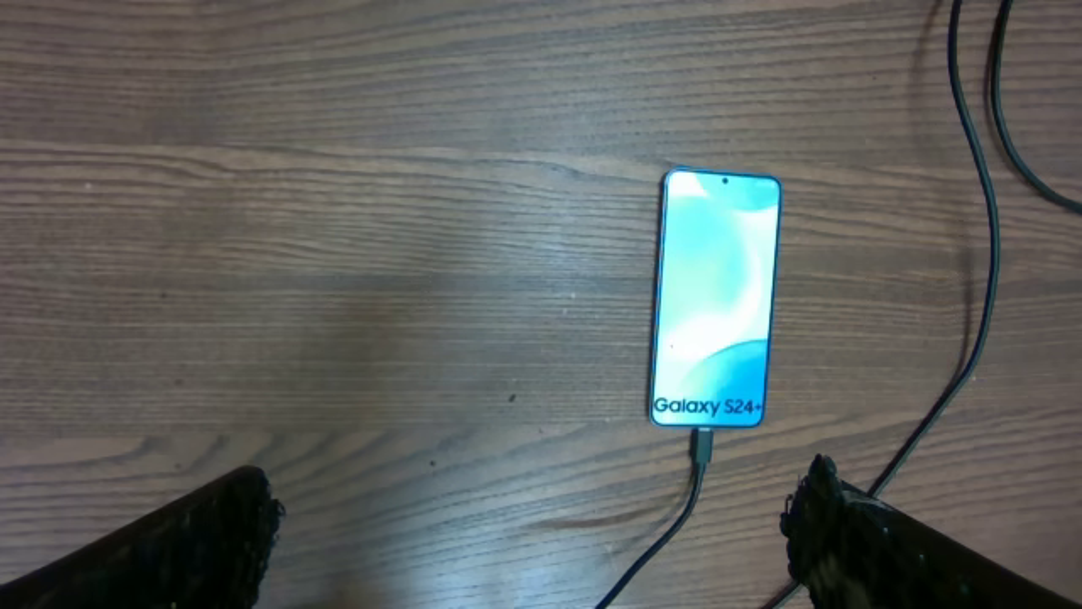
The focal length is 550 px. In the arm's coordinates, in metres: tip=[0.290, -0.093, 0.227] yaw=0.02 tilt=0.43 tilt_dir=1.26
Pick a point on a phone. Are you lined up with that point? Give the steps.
Phone: at (719, 205)
Spot straight below the gripper: (482, 343)
Error right in the picture ~ 0.143 m
Error up in the picture ~ 0.084 m
Picture right, in the arm's axes = (cos(yaw), sin(yaw)) = (cos(0.02), sin(0.02)) = (1.000, 0.020)
Picture up, in the arm's axes = (-sin(yaw), cos(yaw)) = (-0.020, 1.000)
Move = error right * picture right + error up * picture up = 0.143 * (1.000, 0.020) + 0.084 * (-0.020, 1.000) = (0.141, 0.087) m
New position = tip + move = (0.290, -0.093) + (0.141, 0.087) = (0.431, -0.006) m
Distance to move = sqrt(0.141**2 + 0.087**2) = 0.166 m
Lined up (within 0.02 m)? 0.166 >= 0.02, so no
